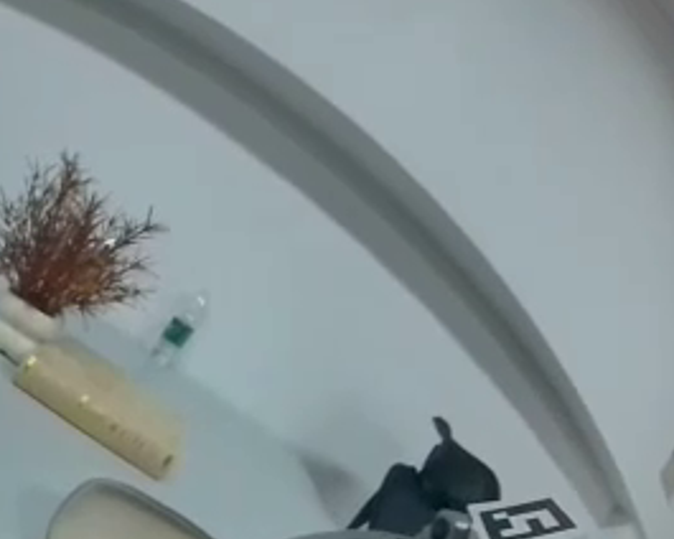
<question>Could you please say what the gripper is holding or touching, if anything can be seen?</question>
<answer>The photo does not clearly show the gripper holding or touching anything.</answer>
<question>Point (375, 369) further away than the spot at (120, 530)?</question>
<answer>yes</answer>
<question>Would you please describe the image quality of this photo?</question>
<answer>Somewhat blurry and hazy</answer>
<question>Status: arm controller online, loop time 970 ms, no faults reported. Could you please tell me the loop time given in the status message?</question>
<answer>970 ms</answer>
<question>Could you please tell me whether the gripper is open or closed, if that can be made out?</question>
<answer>It can't be clearly determined</answer>
